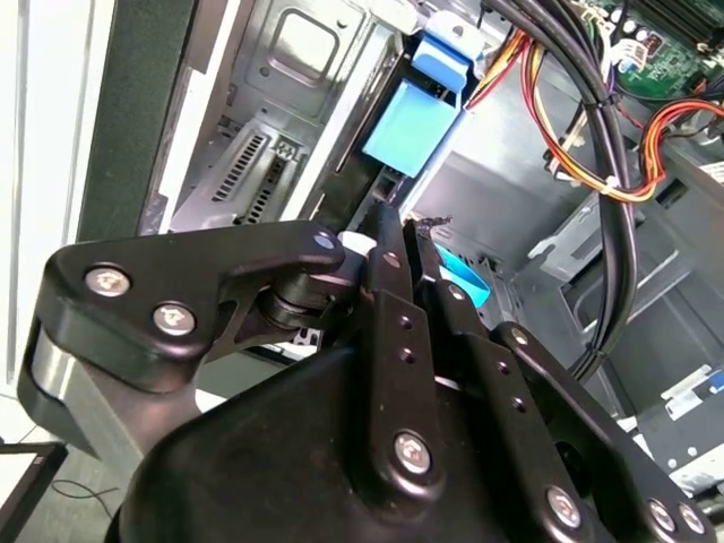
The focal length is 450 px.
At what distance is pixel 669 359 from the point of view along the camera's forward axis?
0.680ft

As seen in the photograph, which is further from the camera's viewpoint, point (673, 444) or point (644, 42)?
point (644, 42)

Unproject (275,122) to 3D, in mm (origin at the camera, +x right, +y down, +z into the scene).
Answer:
(-57, -98, 299)

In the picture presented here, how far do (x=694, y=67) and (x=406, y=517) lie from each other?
0.997 feet

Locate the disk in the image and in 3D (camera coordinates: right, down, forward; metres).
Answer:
[410, 127], at (0.016, -0.045, 0.142)

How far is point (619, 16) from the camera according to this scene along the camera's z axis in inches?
8.99

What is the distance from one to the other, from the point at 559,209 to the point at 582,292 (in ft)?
0.22

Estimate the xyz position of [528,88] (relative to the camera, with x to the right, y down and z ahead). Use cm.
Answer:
(7.8, -8.3, 20.5)

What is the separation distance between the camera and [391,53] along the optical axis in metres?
0.13

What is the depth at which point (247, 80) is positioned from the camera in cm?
28.2

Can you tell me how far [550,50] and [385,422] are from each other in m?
0.20

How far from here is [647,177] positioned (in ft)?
0.76

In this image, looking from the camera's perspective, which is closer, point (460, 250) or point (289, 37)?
point (289, 37)

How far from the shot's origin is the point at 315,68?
0.28 metres

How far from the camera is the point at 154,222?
0.512 ft

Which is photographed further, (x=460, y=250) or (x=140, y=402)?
(x=460, y=250)

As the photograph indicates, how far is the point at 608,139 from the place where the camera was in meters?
0.21

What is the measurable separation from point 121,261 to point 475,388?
70 millimetres
